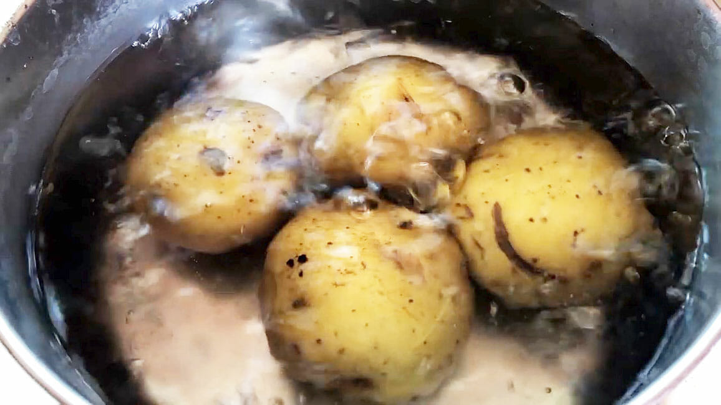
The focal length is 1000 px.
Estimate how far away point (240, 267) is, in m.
0.358
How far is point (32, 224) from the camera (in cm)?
37.0
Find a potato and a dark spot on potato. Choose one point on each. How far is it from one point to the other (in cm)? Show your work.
Potato: pixel (365, 301), depth ≈ 30.2 cm
Dark spot on potato: pixel (509, 245), depth ≈ 32.0 cm
Difference across the image ≈ 4.9 cm
Depth difference = 32.0 − 30.2 = 1.8 cm
Distance = √(difference across the image² + depth difference²) = √(4.9² + 1.8²) = 5.2 cm
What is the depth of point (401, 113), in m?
0.341
